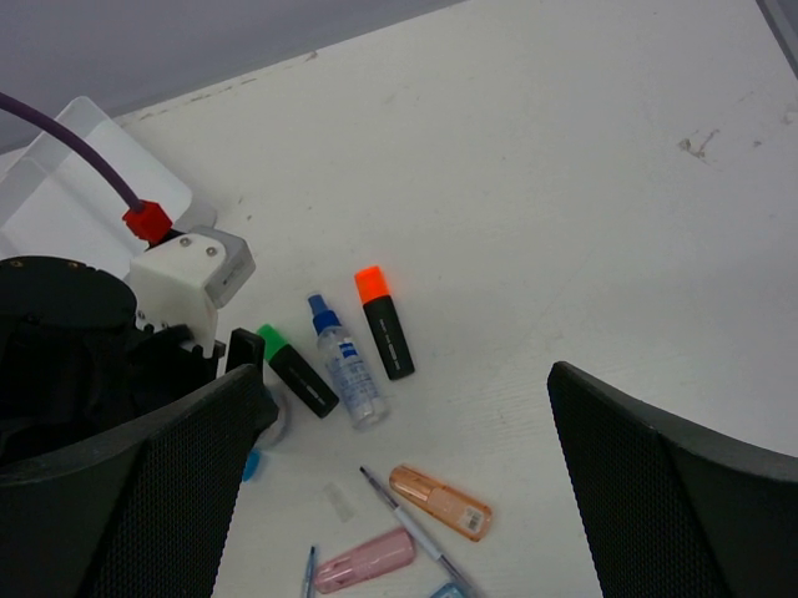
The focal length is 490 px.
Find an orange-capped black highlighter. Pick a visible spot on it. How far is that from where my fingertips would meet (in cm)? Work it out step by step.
Where the fingertips would meet: at (404, 365), depth ≈ 14.9 cm
Orange-capped black highlighter: at (372, 287), depth ≈ 44.5 cm
Forward = object depth - fingertip depth = 44.5 - 14.9 = 29.6 cm
Right of the fingertips ≈ -3.2 cm
Down from the fingertips ≈ -3.5 cm
Distance = √(forward² + right² + down²) = √(29.6² + (-3.2)² + (-3.5)²) = 30.0 cm
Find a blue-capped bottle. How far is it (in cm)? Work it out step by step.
Pixel: (350, 374)
Edge pixels: (310, 296), (374, 423)
Size in pixels = √((374 - 310)² + (423 - 296)²) = 142 px
Real size ≈ 12.9 cm
Distance from the camera = focal length · real size / size in pixels = 490 · 12.9 / 142 = 44.5 cm
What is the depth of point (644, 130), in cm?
44.4
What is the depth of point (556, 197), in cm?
44.4
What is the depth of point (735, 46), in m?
0.448
